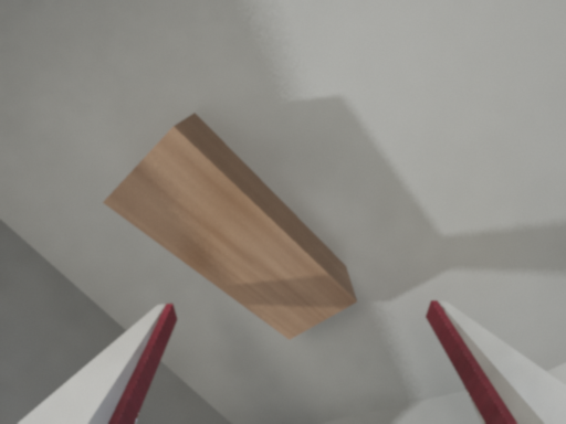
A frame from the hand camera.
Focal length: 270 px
Work out how far the bin near (342, 140) is from the camera's viewpoint. (in m)
=> From the lens, the bin near (342, 140) is about 0.090 m away.
Measure the bin near (342, 140) to point (178, 120), straight line. (in m)
=> The direct distance between the bin near (342, 140) and point (178, 120) works out to 0.053 m.
what's the real distance the block near (232, 230) to point (474, 282)
(in m)
=> distance from the block near (232, 230) to point (474, 282) is roughly 0.111 m
I need to know: is the block near (232, 230) over 0.1 m from the camera? Return a boolean.
=> false
Is point (103, 176) out past 0.23 m from the camera? Return a boolean.
=> false
